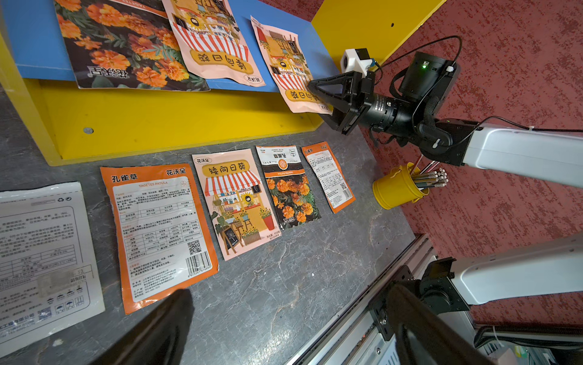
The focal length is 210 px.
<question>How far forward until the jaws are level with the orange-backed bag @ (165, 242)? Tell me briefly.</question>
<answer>Approx. 149 millimeters.</answer>
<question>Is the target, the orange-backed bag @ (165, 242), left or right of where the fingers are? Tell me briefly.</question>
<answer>Left!</answer>
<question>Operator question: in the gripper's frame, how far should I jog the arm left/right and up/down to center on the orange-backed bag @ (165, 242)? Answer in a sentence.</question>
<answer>Go 167 millimeters to the left and 105 millimeters down.</answer>
